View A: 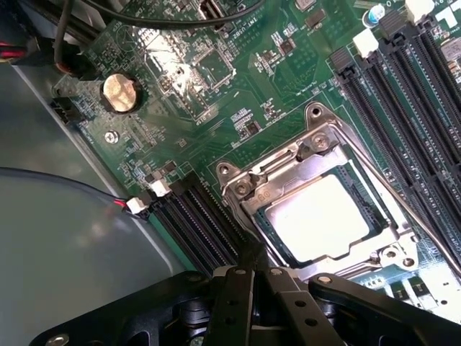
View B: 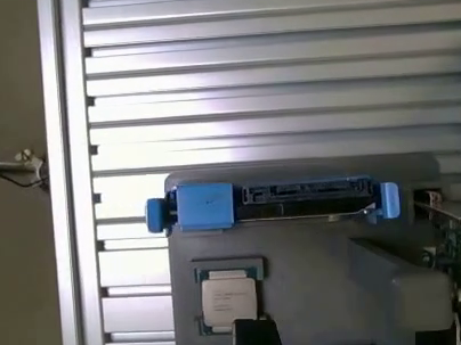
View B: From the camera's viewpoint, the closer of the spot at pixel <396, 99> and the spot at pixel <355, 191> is the spot at pixel <355, 191>.
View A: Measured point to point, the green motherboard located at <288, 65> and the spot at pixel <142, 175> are 10.3 centimeters apart.
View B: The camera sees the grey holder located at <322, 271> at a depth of 35.1 centimeters.
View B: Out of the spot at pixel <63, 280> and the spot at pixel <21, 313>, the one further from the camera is the spot at pixel <21, 313>.
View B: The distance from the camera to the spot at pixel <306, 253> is 35.2 centimeters.
